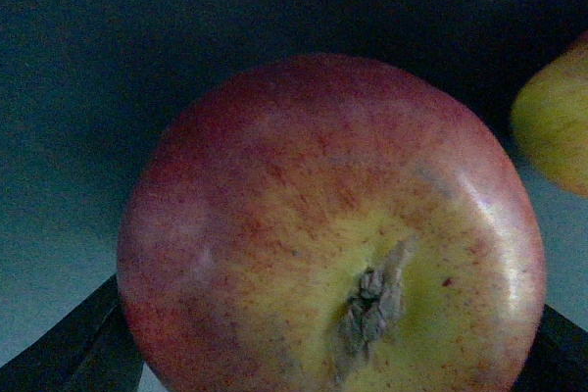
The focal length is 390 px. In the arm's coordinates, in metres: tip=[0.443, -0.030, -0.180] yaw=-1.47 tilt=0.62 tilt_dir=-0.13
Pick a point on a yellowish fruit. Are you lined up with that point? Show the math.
Yellowish fruit: at (559, 112)
Going straight down, the gripper lands at: (305, 262)
Error right in the image ≈ 0.064 m
Error up in the image ≈ 0.041 m
Image right, in the arm's axes = (cos(yaw), sin(yaw)) = (cos(-1.47), sin(-1.47)) = (0.101, -0.995)
Image up, in the arm's axes = (-sin(yaw), cos(yaw)) = (0.995, 0.101)
Move = error right · image right + error up · image up = 0.064 · (0.101, -0.995) + 0.041 · (0.995, 0.101) = (0.047, -0.060) m
Target = tip + move = (0.443, -0.030) + (0.047, -0.060) = (0.490, -0.090) m
Distance to move = √(0.047² + (-0.060)²) = 0.076 m
Lined up (within 0.02 m)? 0.076 ≥ 0.02, so no
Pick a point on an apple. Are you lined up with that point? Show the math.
Apple: at (333, 240)
Going straight down, the gripper lands at: (305, 262)
Error right in the image ≈ -0.007 m (measured in the arm's xy plane; from this camera angle, the point appears right of the landing spot)
Error up in the image ≈ 0.010 m
Image right, in the arm's axes = (cos(yaw), sin(yaw)) = (cos(-1.47), sin(-1.47)) = (0.101, -0.995)
Image up, in the arm's axes = (-sin(yaw), cos(yaw)) = (0.995, 0.101)
Move = error right · image right + error up · image up = -0.007 · (0.101, -0.995) + 0.010 · (0.995, 0.101) = (0.009, 0.008) m
Target = tip + move = (0.443, -0.030) + (0.009, 0.008) = (0.452, -0.022) m
Distance to move = √(0.009² + 0.008²) = 0.012 m
Lined up (within 0.02 m)? 0.012 < 0.02, so yes
